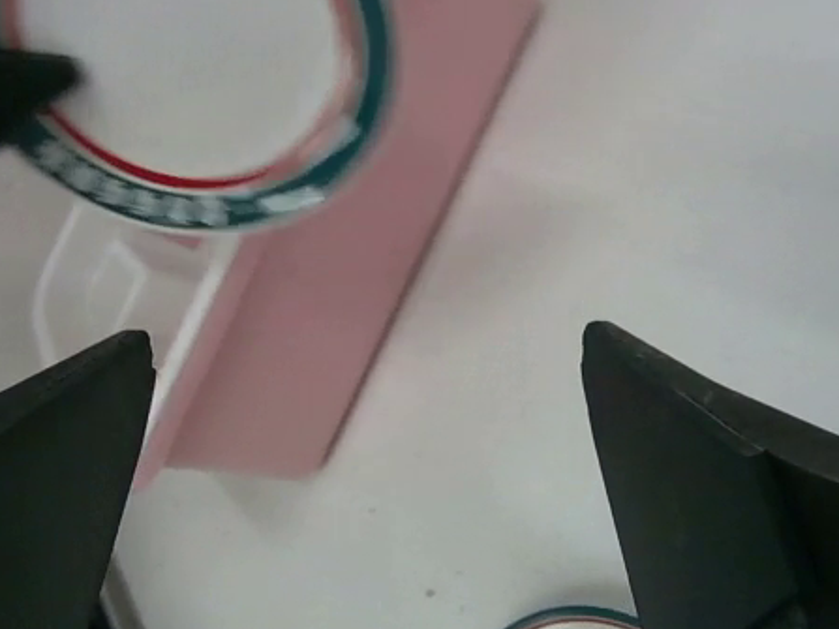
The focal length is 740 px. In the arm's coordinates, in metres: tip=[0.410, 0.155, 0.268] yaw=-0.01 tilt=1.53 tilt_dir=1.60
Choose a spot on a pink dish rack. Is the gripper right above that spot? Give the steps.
Pink dish rack: at (269, 323)
Spot straight below the gripper: (799, 551)
Offset right in the picture ~ -0.218 m
Offset up in the picture ~ 0.149 m
Picture right, in the arm's axes = (cos(yaw), sin(yaw)) = (cos(-0.01), sin(-0.01)) = (1.000, -0.010)
Picture up, in the arm's axes = (-sin(yaw), cos(yaw)) = (0.010, 1.000)
Move = offset right * picture right + offset up * picture up = -0.218 * (1.000, -0.010) + 0.149 * (0.010, 1.000) = (-0.217, 0.151) m
Goal = tip + move = (0.410, 0.155) + (-0.217, 0.151) = (0.193, 0.306) m
Distance to move = sqrt((-0.217)**2 + 0.151**2) = 0.264 m
Lined up (within 0.02 m)? 0.264 >= 0.02, so no
